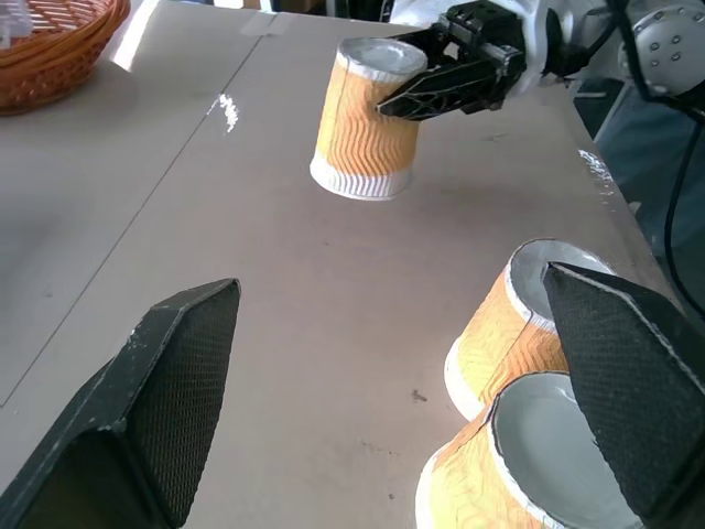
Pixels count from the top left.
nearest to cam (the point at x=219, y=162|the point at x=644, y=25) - The point at x=644, y=25
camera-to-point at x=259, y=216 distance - 31.7 cm
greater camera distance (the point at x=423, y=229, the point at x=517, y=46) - The point at x=423, y=229
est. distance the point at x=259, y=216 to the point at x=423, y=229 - 12.0 cm
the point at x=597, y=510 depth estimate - 12.5 cm
